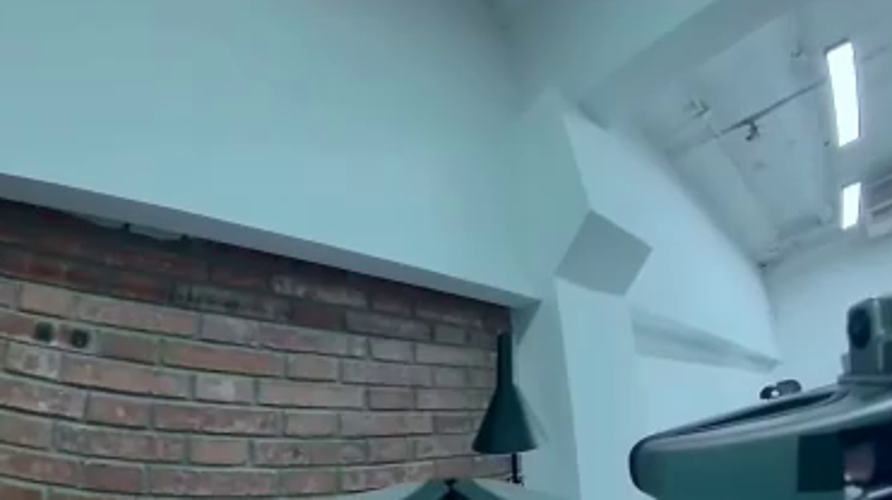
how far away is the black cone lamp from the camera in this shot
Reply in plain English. It's roughly 63.8 cm from the lens.
